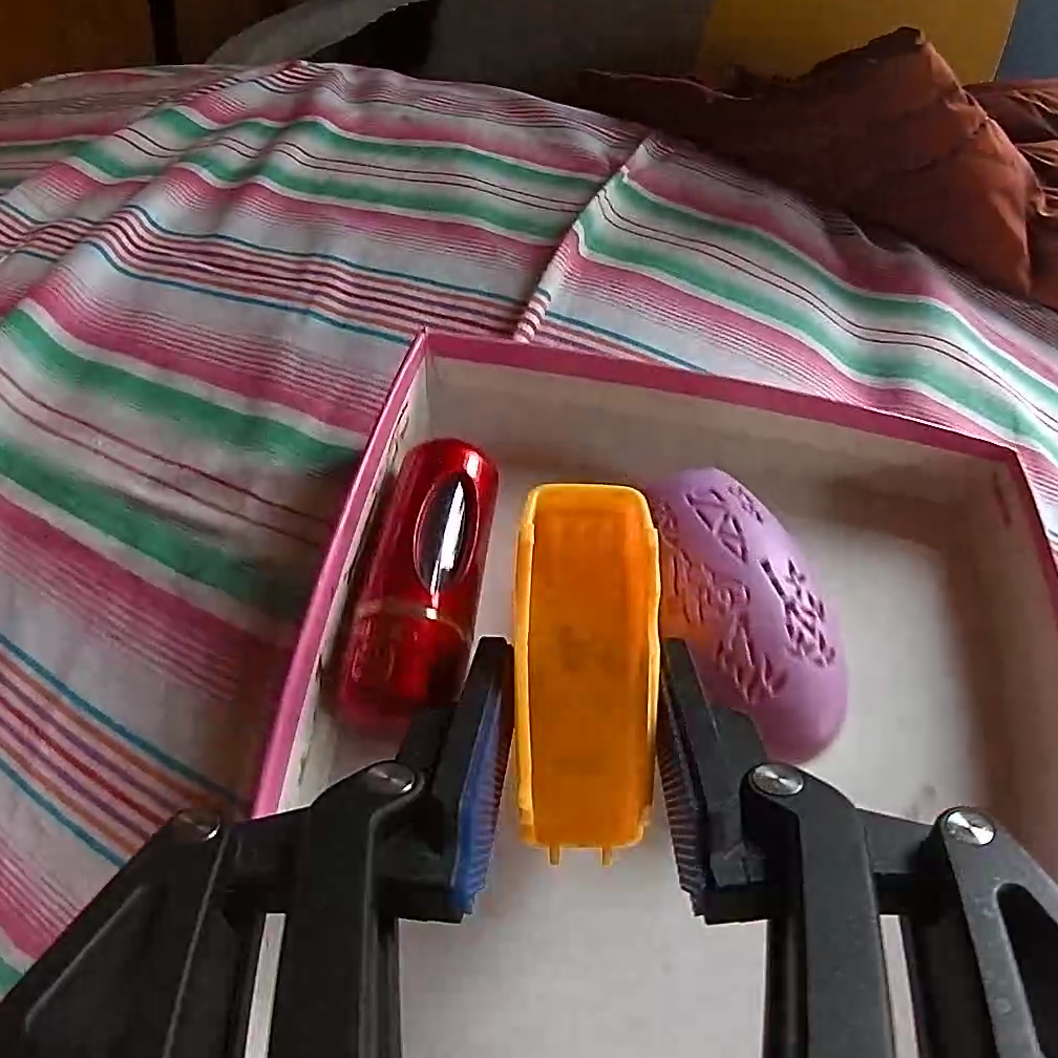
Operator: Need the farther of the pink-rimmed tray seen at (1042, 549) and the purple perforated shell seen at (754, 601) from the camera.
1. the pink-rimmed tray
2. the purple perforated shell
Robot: 1
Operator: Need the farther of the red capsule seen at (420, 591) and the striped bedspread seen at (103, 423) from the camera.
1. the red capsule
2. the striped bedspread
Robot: 2
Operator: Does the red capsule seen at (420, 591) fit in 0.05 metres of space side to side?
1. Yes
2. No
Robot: 1
